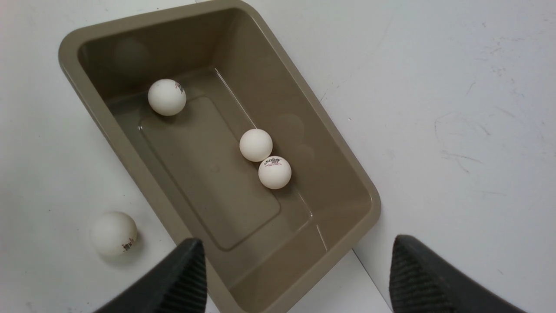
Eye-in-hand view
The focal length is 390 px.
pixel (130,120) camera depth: 43 cm.
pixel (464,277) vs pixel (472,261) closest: Pixel (464,277).
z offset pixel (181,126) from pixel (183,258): 36 cm.
